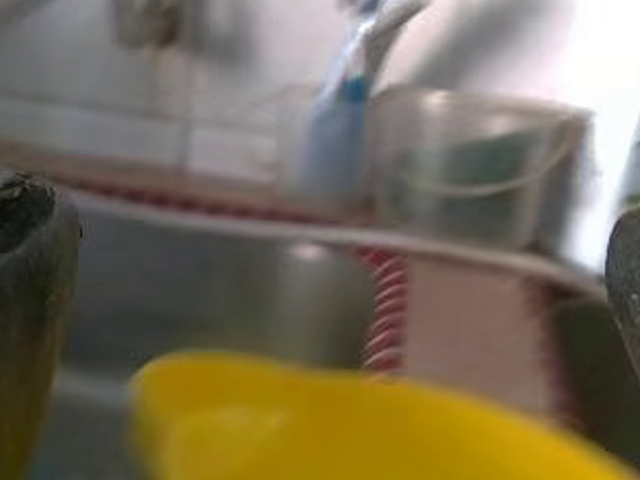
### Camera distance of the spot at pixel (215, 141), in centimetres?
About 62.4 centimetres.

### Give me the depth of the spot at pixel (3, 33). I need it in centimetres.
Approximately 61.5 centimetres.

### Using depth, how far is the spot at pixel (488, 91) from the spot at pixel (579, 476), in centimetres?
My estimate is 41.4 centimetres.

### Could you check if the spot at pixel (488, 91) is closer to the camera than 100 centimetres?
yes

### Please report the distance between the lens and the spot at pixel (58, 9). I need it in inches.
Roughly 23.8 inches.

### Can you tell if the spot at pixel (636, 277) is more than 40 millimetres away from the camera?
yes

